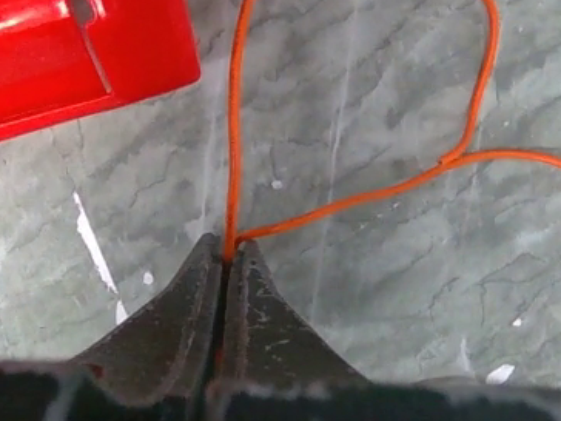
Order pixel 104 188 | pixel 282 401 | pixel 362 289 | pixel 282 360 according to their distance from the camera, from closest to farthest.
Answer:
pixel 282 401 < pixel 282 360 < pixel 104 188 < pixel 362 289

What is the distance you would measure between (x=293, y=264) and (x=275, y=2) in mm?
60

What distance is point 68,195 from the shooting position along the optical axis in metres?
0.14

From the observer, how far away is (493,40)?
6.00 inches

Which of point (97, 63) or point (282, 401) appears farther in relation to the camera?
point (97, 63)

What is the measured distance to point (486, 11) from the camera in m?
0.15

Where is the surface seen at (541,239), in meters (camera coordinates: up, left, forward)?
(-0.007, -0.066, 0.171)

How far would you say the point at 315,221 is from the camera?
15.7 centimetres

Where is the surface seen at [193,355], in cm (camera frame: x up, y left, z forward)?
(-1.8, 1.1, 8.4)

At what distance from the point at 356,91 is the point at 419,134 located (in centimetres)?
1.9

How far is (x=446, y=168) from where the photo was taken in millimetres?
159

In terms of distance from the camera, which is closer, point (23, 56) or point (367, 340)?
point (23, 56)

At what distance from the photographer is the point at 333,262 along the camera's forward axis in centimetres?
16.1

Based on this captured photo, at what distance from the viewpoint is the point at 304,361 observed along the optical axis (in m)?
0.08

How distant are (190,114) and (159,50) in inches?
1.76

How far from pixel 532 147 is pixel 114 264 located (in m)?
0.10

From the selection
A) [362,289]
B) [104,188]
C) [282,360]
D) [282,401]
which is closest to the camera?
[282,401]

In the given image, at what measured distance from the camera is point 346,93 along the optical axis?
149 mm

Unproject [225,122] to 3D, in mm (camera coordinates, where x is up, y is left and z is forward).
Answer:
(19, 12, 145)

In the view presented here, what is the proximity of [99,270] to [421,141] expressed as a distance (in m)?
0.08

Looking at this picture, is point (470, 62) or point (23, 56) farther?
point (470, 62)

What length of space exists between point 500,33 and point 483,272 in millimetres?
59

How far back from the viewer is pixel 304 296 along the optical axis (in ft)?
0.53
